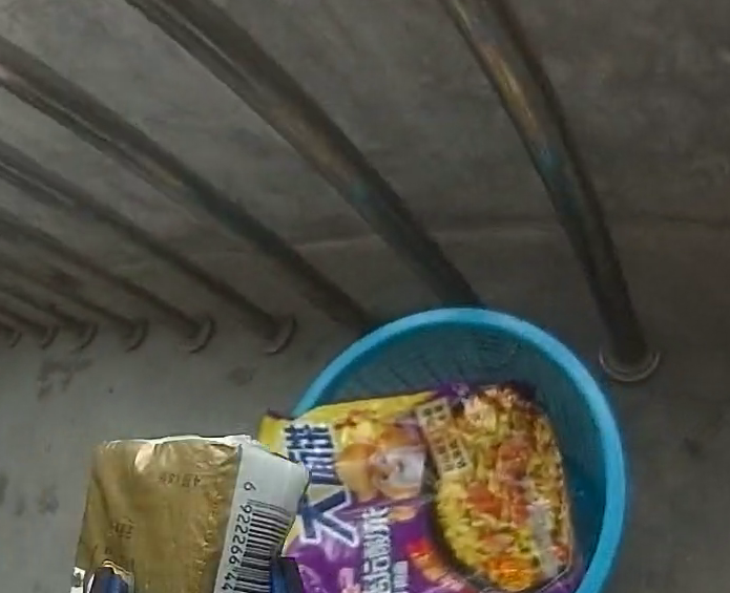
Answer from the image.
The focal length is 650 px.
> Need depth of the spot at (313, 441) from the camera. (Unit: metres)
~0.423 metres
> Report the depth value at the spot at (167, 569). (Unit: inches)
~4.0 inches
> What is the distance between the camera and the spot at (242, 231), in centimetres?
~57.7 centimetres
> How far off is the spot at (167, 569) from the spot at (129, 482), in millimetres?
~23 millimetres
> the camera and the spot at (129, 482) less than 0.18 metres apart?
Yes
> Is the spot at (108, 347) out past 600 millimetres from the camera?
Yes
